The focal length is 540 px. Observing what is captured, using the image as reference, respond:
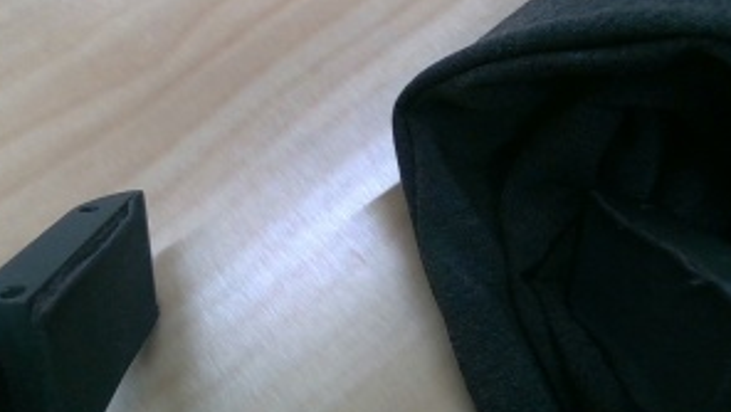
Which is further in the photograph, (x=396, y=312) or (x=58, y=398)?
(x=396, y=312)

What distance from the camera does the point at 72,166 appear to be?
0.112 meters

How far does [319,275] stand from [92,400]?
0.161 ft

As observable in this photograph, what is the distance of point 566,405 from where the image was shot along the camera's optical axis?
3.37 inches

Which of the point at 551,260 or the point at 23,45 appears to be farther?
the point at 23,45

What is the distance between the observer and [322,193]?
0.115 metres

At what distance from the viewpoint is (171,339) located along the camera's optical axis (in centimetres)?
10.0

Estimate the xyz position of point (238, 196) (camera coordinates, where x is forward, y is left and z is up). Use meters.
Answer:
(0.113, 0.027, 0.002)

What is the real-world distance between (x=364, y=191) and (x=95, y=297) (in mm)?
60

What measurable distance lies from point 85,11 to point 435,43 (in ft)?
0.283

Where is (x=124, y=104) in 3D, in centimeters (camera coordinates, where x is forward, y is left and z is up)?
(11.9, 5.5, 2.3)

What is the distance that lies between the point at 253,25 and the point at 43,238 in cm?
7.8

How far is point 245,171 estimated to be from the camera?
0.115 meters

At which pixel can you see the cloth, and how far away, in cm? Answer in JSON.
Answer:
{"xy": [643, 181], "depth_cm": 9.2}

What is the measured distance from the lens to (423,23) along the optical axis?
0.443ft

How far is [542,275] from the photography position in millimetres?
94

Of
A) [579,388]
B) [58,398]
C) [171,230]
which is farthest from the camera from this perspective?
[171,230]

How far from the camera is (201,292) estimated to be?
4.10 inches
